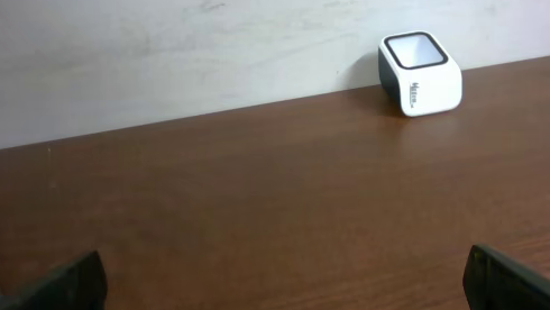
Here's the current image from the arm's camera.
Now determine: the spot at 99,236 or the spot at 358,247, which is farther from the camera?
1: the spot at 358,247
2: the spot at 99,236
2
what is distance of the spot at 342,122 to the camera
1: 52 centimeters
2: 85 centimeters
1
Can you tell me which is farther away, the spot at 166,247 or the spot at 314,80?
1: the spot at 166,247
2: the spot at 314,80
2
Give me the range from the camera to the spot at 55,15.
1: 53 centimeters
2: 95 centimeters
1
